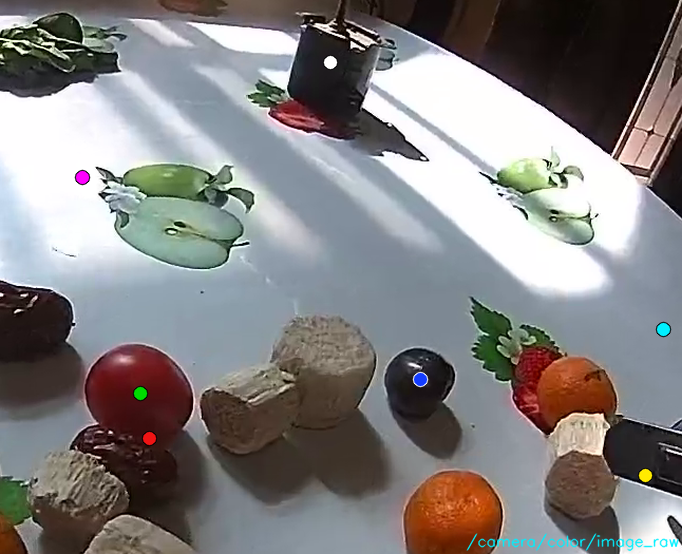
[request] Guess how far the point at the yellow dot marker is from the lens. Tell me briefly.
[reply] About 18.7 cm from the camera.
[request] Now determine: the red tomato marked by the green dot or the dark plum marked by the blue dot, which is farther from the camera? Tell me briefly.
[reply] Probably the dark plum.
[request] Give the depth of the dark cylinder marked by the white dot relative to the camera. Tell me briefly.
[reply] 43.7 cm from the camera.
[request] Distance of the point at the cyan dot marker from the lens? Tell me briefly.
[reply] Roughly 36.7 cm.
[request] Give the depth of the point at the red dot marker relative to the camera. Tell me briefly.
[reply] Depth: 17.8 cm.
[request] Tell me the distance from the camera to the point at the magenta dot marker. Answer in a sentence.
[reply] That's 29.9 cm.
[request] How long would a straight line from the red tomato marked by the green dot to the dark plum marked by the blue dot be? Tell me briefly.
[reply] Best guess: 10.1 cm.
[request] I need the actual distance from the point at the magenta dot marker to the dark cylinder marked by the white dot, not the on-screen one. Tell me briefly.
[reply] Close to 20.8 cm.
